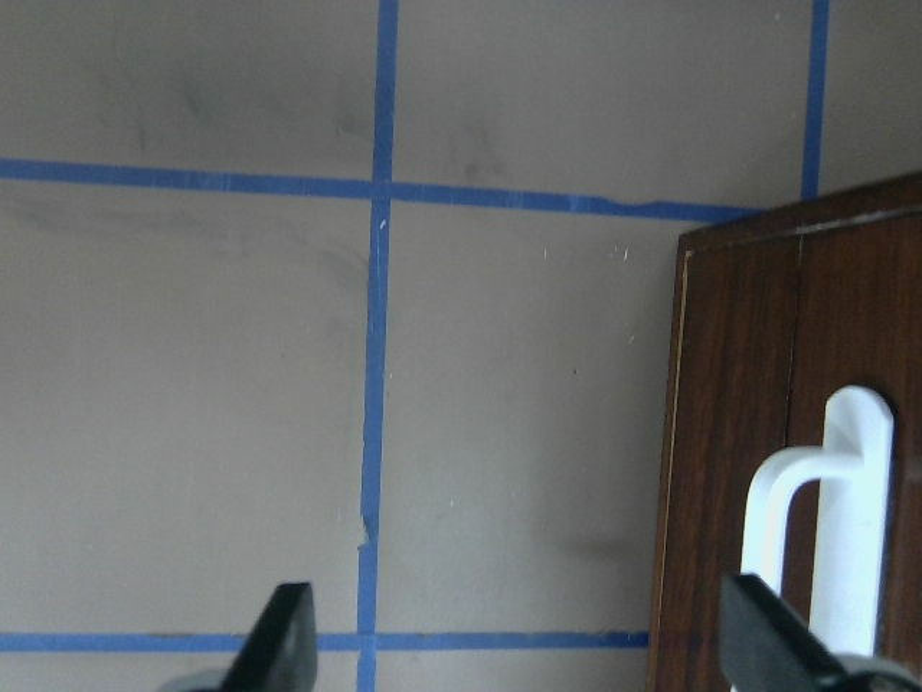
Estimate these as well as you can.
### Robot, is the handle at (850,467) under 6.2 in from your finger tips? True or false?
True.

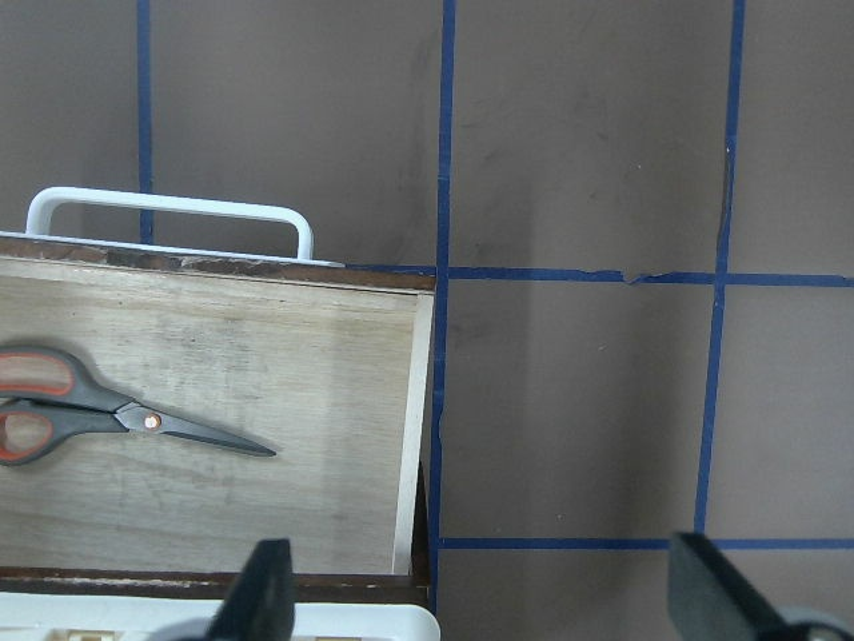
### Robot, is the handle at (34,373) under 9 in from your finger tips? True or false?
False.

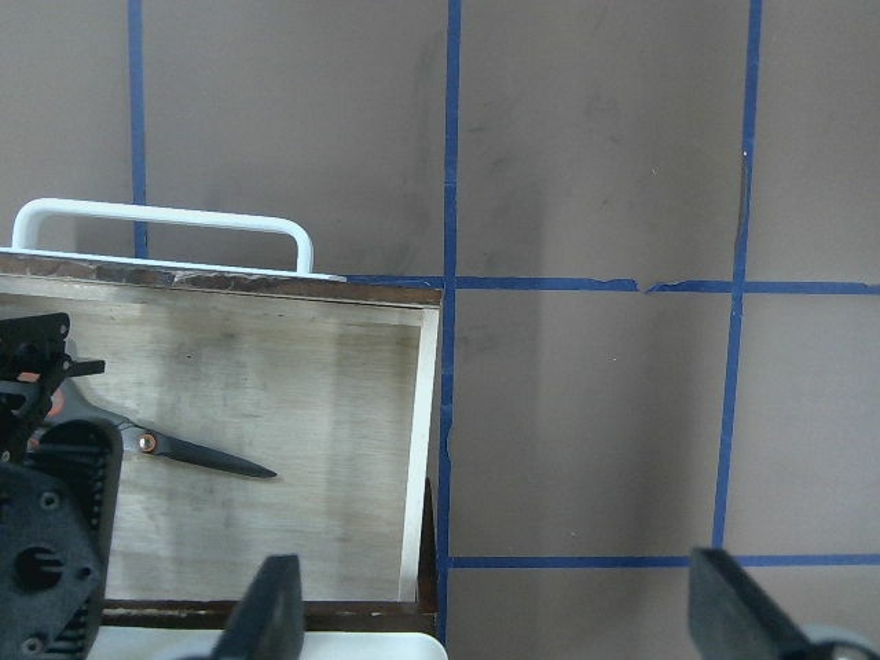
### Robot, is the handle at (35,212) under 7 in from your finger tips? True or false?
False.

